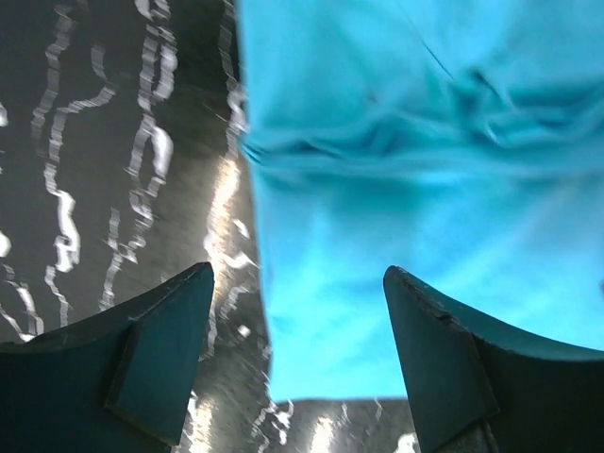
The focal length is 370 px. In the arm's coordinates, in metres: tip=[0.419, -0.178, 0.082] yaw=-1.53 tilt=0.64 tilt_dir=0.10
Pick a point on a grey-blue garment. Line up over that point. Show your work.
Grey-blue garment: pixel (425, 139)
Going straight down, the gripper lands at: (303, 244)
Offset right in the image ≈ 0.057 m
Offset up in the image ≈ 0.056 m
Image right, in the arm's axes = (cos(yaw), sin(yaw)) = (cos(-1.53), sin(-1.53)) = (0.041, -0.999)
Image up, in the arm's axes = (-sin(yaw), cos(yaw)) = (0.999, 0.041)
Move = offset right × image right + offset up × image up = 0.057 × (0.041, -0.999) + 0.056 × (0.999, 0.041) = (0.058, -0.055) m
Goal = tip + move = (0.419, -0.178) + (0.058, -0.055) = (0.477, -0.233) m
Distance to move = √(0.058² + (-0.055)²) = 0.080 m
Lined up before moving (within 0.02 m)? 0.080 ≥ 0.02, so no
